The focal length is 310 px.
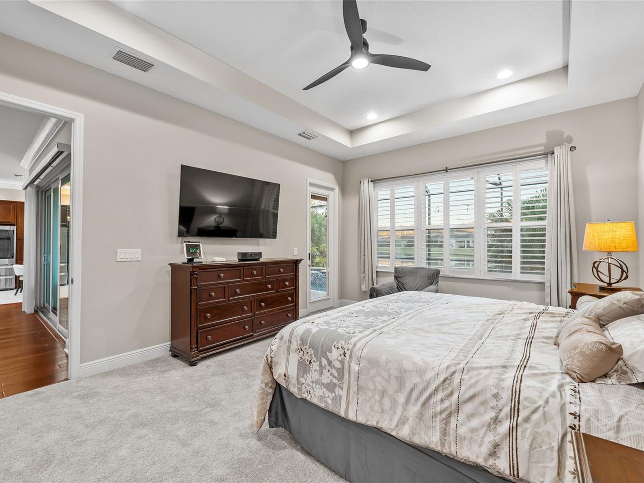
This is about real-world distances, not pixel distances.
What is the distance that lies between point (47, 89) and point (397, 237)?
15.0ft

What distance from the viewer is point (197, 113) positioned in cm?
364

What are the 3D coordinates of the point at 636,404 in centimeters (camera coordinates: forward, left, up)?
(102, -103, -54)

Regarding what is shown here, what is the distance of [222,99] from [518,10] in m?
2.89

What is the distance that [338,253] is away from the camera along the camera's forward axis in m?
5.78

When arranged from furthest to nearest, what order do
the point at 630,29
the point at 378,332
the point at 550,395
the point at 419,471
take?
the point at 630,29 → the point at 378,332 → the point at 419,471 → the point at 550,395

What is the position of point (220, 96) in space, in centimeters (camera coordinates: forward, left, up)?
(339, 111, 159)

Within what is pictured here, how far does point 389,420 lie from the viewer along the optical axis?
1379mm

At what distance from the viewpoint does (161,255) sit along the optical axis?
332cm

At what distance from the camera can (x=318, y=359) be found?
1.69 m

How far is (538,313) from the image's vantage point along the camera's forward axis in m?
2.18

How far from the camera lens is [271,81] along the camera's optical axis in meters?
3.66

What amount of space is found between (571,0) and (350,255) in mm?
4249

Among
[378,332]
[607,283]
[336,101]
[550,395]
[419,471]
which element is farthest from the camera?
[336,101]

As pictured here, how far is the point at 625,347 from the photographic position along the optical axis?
1179mm

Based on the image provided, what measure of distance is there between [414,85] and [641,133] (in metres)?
2.34

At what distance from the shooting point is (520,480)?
1.09m

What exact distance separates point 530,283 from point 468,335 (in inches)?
115

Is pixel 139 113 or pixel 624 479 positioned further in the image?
pixel 139 113

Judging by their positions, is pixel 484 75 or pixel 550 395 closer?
pixel 550 395

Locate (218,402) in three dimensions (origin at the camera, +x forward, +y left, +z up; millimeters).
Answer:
(2353, 778, -1218)

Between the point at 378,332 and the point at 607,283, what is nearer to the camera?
the point at 378,332

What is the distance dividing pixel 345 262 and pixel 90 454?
14.7 feet
